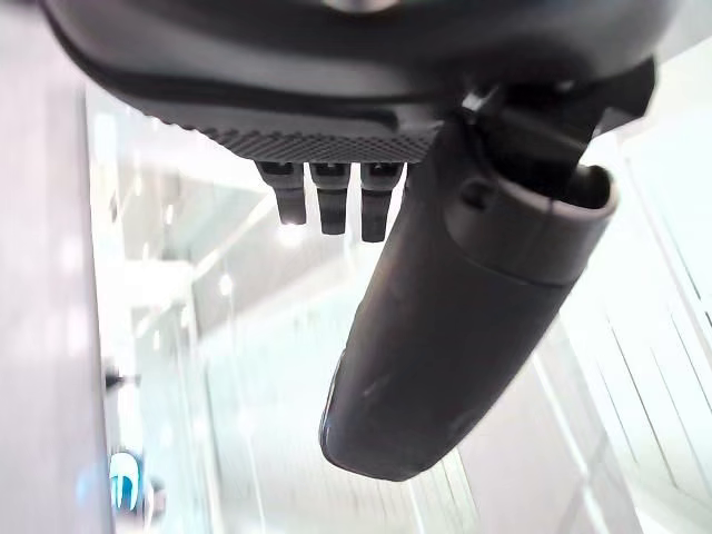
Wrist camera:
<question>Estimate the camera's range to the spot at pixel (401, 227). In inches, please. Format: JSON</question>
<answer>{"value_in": 2.4}</answer>
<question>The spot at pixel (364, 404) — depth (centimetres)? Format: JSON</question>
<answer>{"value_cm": 7.3}</answer>
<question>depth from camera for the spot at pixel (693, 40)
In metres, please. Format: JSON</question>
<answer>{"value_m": 0.287}</answer>
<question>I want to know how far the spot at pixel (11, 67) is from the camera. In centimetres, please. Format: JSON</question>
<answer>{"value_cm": 42.5}</answer>
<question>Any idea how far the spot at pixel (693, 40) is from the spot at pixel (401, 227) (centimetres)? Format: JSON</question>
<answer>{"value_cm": 41.7}</answer>
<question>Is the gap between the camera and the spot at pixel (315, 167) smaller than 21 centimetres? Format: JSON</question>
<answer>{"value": true}</answer>
